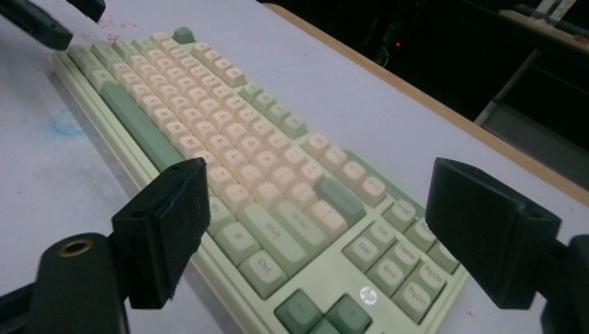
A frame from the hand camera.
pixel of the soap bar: no soap bar visible
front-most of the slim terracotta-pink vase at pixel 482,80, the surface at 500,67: no slim terracotta-pink vase in view
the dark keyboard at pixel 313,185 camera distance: not in the image
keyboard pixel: 229,160
